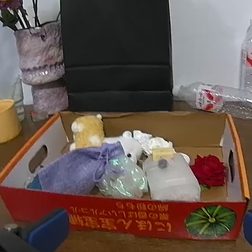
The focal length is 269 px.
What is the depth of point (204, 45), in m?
0.640
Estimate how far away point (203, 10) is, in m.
0.594
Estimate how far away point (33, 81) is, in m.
0.606
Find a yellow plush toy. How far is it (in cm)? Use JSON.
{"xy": [87, 132], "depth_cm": 43.6}
